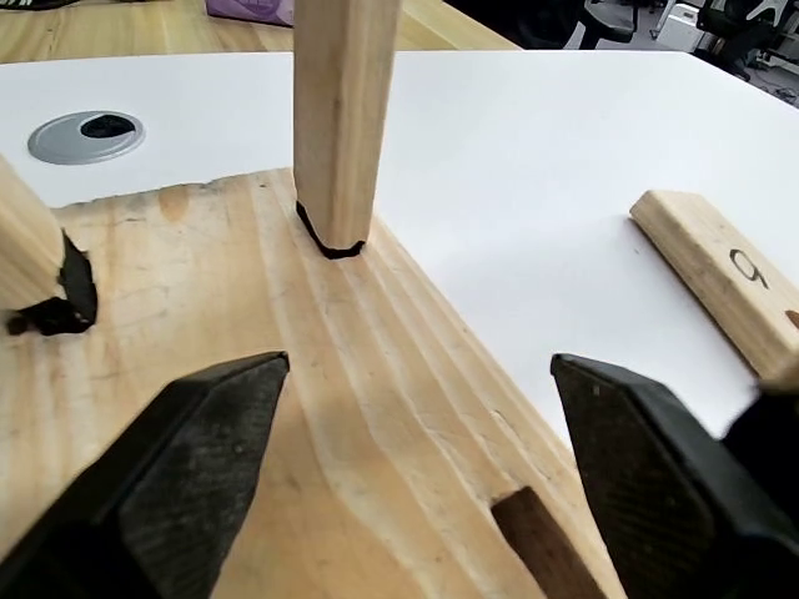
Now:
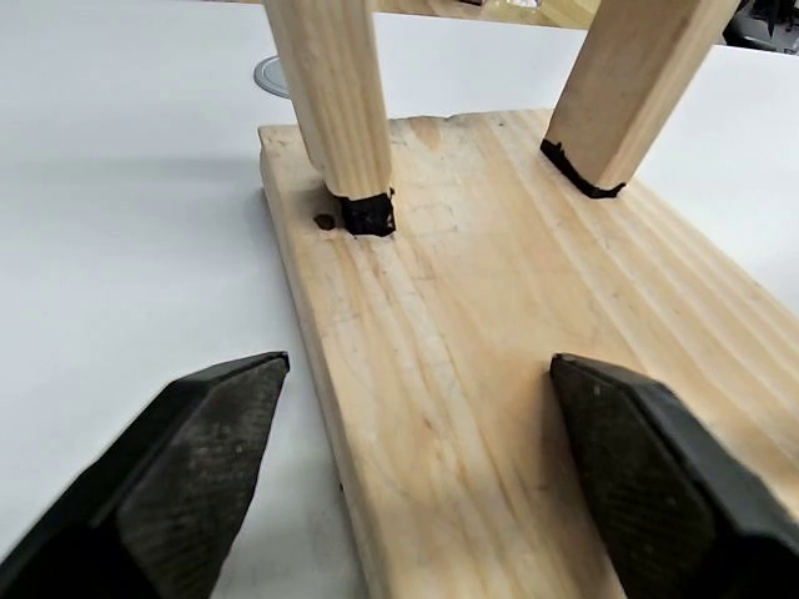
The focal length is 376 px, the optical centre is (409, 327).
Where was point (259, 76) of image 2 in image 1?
[32, 144]
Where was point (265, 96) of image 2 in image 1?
[32, 166]
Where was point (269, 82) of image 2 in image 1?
[42, 151]
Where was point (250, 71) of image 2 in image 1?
[22, 140]
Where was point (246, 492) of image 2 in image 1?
on the gripper
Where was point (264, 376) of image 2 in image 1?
on the gripper
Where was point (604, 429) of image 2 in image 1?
on the gripper
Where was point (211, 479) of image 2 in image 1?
on the gripper
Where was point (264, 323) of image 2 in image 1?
out of view
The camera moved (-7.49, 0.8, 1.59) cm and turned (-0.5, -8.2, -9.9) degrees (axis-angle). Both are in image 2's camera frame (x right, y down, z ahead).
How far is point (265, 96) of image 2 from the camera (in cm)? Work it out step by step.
In image 1: (32, 166)
Lens distortion: small
Without the rotation = (32, 166) rotated by (0.5, 8.2, 9.9) degrees = (154, 129)
Shift in x = 154 − 265 = -111 px
Pixels from centre = 154 − 409 = -255 px
Depth = (focal length × move right − pixels from centre × move ahead) ÷ shift = (376 × (-7.49) − (-255) × 1.59) ÷ (-111) = (-2816.24 − (-405.45)) ÷ (-111) = -2410.79 ÷ (-111) = 21.7 cm
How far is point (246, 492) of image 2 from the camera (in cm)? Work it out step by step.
In image 1: it moves with the camera, so can't triangulate
Depth by eye ≈ 7.8 cm
